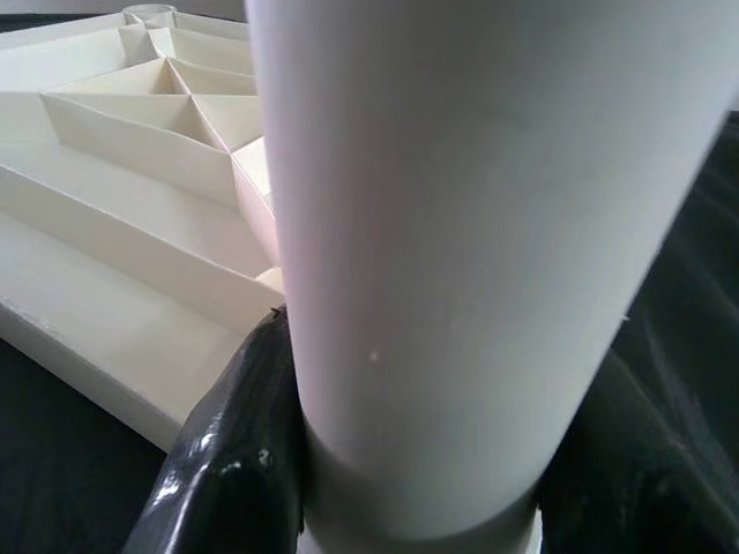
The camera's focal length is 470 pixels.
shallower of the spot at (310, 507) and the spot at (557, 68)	the spot at (557, 68)
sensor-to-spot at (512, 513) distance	63 mm
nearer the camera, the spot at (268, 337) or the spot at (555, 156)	the spot at (555, 156)
